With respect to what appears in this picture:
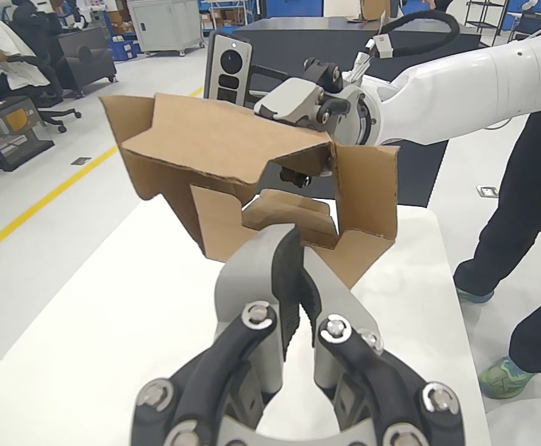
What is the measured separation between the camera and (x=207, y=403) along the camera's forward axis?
64 millimetres

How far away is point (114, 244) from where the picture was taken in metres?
0.541

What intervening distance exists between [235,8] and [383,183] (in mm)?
6812

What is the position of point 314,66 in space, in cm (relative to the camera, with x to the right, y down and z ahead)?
(2.9, -10.3, 19.9)

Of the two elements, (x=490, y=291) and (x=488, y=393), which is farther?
(x=490, y=291)

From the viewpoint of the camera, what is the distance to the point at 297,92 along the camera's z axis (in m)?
0.175

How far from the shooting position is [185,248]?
0.519 m

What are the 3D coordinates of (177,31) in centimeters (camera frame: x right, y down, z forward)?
(-151.7, -311.2, 506.2)

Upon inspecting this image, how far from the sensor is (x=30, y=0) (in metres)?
3.273

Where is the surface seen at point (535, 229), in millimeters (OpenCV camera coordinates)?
(755, 12, 749)

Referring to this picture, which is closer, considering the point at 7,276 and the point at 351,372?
the point at 351,372

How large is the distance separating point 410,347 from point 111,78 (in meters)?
4.907

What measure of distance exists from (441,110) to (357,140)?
0.113 meters

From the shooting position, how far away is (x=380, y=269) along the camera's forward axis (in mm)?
435

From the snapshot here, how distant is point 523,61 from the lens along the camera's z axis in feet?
0.912

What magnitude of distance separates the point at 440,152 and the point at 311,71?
99.5 centimetres

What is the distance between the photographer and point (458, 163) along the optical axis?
199.4 cm

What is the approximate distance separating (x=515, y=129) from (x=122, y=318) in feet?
10.669

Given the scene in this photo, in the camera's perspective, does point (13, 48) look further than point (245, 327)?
Yes

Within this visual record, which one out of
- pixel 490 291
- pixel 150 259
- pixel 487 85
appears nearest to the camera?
pixel 487 85

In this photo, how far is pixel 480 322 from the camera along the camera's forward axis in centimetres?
104.2

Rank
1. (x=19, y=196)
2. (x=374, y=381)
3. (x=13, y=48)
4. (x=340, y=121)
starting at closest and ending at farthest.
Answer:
(x=374, y=381) → (x=340, y=121) → (x=19, y=196) → (x=13, y=48)

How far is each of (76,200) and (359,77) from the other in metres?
2.104
